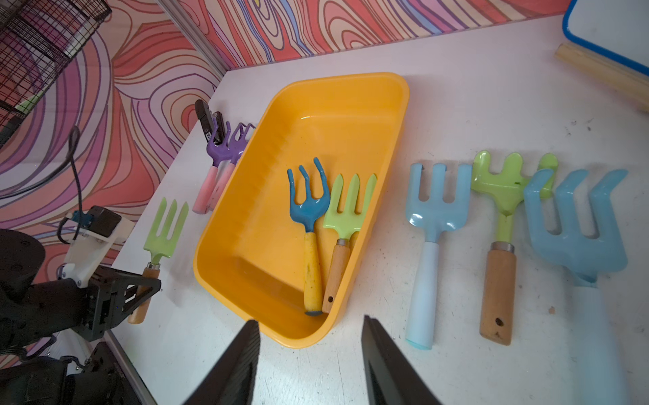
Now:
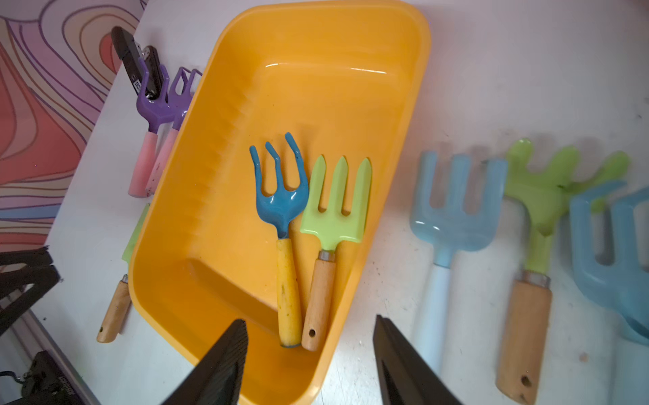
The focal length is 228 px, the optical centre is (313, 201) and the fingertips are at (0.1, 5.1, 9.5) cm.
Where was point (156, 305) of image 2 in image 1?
[211, 282]
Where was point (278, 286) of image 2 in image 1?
[304, 267]
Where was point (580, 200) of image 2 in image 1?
[530, 190]
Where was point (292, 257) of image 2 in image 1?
[316, 246]
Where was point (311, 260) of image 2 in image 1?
[331, 247]
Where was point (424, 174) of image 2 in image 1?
[412, 179]
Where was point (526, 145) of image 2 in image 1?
[485, 155]
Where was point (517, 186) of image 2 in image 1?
[486, 185]
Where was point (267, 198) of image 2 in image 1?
[298, 206]
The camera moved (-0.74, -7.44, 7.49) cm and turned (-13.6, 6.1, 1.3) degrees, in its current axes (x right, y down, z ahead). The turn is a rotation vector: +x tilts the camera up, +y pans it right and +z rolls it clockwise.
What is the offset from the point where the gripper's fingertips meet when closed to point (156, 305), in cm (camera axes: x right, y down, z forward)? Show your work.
Match in image 1: (211, 282)
Lens distortion: small
Without the rotation = (211, 282) rotated by (13.6, -6.1, -1.3) degrees = (188, 230)
Shift in y = 230 − 305 = -75 px
Pixels from centre = 230 − 201 = 29 px
Depth = (focal length × move down − pixels from centre × move ahead) ÷ shift = (228 × (-7.44) − 29 × 7.49) ÷ (-75) = (-1696.32 − 217.21) ÷ (-75) = -1913.53 ÷ (-75) = 25.5 cm
Right of the camera ≈ -17.6 cm
Down from the camera ≈ 10.9 cm
From the fingertips = (right, down, depth) − fingertips = (-17.6, 10.9, 25.5) − (0.1, 5.1, 9.5) = (-17.7, 5.8, 16.0) cm
If I closed now, would that point be between the fingertips? no
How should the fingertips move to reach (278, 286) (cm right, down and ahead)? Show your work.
Match in image 1: (304, 267)
Lens distortion: small
Without the rotation = (304, 267) rotated by (13.6, -6.1, -1.3) degrees = (281, 212)
Shift in y = 212 − 286 = -74 px
Pixels from centre = 212 − 201 = 11 px
Depth = (focal length × move down − pixels from centre × move ahead) ÷ shift = (228 × (-7.44) − 11 × 7.49) ÷ (-74) = (-1696.32 − 82.39) ÷ (-74) = -1778.71 ÷ (-74) = 24.0 cm
Right of the camera ≈ -3.8 cm
Down from the camera ≈ 8.4 cm
From the fingertips = (right, down, depth) − fingertips = (-3.8, 8.4, 24.0) − (0.1, 5.1, 9.5) = (-3.9, 3.3, 14.5) cm
If I closed now, would that point be between the fingertips? no
